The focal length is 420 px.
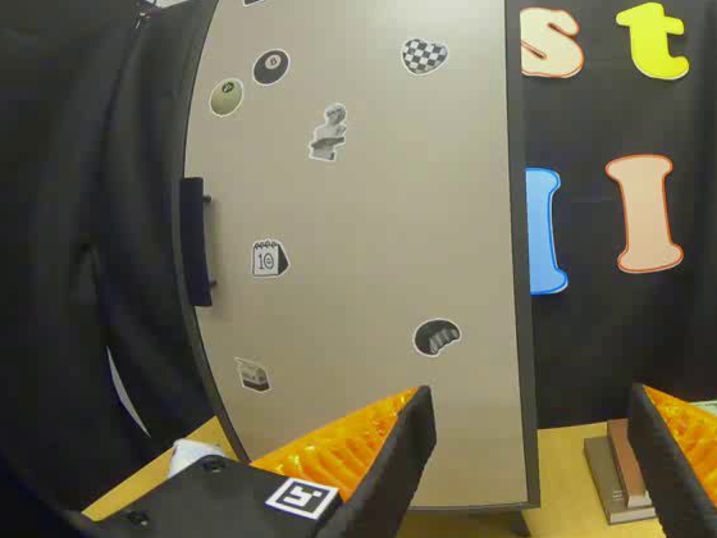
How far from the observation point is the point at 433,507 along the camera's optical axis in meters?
0.460

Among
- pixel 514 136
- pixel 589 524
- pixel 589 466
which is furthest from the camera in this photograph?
pixel 589 466

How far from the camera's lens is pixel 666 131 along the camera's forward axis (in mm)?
732

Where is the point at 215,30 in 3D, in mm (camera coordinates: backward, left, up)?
(-411, 215, 304)

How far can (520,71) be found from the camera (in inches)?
12.88

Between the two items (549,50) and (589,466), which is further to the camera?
(549,50)

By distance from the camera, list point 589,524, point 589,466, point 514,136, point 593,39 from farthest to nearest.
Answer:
point 593,39 > point 589,466 > point 589,524 > point 514,136

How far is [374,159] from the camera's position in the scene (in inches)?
14.97

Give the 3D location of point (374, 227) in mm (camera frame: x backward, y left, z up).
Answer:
(-392, -15, 44)

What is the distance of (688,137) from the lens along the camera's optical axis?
68.3 cm

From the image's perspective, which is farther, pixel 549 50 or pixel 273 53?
pixel 549 50

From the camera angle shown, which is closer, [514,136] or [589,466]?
[514,136]

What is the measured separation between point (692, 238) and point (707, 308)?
19.0 cm

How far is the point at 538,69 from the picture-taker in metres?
0.833

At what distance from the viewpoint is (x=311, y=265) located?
41.5 centimetres

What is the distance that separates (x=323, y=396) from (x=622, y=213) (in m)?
0.801

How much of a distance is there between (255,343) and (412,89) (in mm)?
344

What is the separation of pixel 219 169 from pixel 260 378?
0.849 feet

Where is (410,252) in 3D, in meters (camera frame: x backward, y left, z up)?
(-0.388, -0.049, 0.017)

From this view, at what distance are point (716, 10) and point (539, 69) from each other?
1.625 feet

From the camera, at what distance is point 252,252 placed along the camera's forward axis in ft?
1.411

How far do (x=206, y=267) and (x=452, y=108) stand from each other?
0.308 metres

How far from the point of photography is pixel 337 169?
0.391 meters
